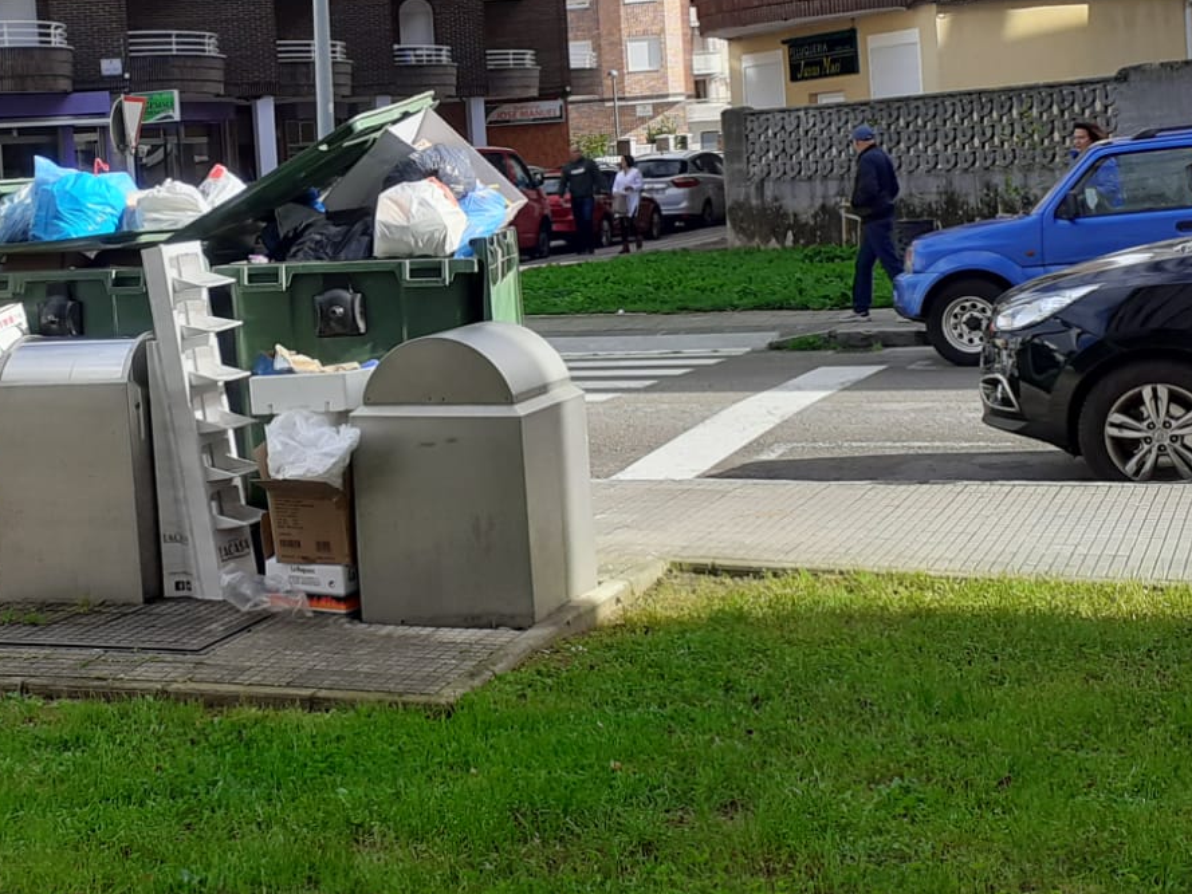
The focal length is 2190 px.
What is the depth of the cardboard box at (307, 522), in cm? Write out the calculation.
Opposite edges: (263, 521), (354, 521)
Actual size ≈ 30.5 cm
Size in the image = 354 - 263 = 91 px
Depth = focal length · actual size / size in the image = 2190 · 30.5 / 91 = 734.0 cm
